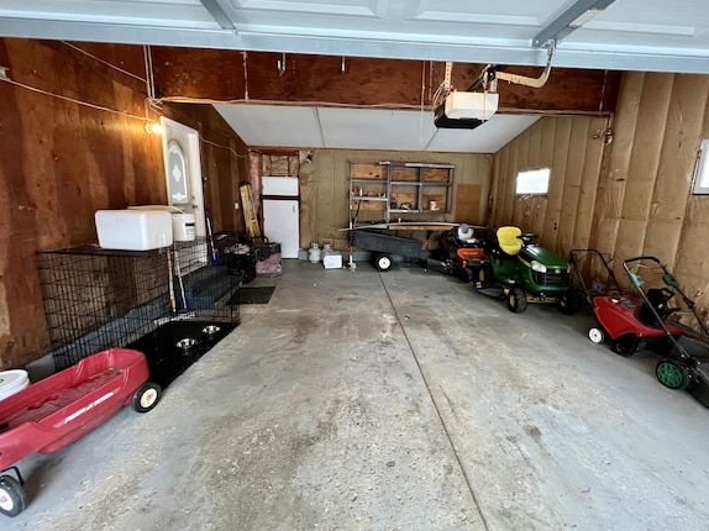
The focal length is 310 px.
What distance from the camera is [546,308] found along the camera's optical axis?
12.4 ft

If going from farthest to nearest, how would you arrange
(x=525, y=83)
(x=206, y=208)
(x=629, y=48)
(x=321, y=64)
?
(x=206, y=208) → (x=321, y=64) → (x=525, y=83) → (x=629, y=48)

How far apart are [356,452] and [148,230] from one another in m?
2.03

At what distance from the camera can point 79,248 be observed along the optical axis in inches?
94.0

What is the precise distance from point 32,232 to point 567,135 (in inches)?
220

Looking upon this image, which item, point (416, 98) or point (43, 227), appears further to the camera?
point (416, 98)

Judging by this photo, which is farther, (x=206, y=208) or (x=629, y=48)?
(x=206, y=208)

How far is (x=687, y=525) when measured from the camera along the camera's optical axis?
4.07 ft

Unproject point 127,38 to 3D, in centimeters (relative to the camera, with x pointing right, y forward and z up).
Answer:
(-87, 125, 88)

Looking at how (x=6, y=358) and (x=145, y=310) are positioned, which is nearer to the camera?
(x=6, y=358)

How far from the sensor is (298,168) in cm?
631

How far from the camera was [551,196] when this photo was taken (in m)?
4.41

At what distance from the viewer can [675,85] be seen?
8.80 feet

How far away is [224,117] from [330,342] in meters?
4.17

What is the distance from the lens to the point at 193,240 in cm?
302

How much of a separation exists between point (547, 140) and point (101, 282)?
5.63m

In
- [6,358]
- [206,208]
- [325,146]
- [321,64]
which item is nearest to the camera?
[6,358]

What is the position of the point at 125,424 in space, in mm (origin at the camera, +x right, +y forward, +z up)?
(-1283, 1867, -891)

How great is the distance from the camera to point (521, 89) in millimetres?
3355

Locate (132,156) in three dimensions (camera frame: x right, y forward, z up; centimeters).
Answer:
(-204, 300, 102)

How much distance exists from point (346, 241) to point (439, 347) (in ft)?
13.7

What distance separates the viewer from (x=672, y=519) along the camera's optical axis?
4.15 feet

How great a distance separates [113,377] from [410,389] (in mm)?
1813
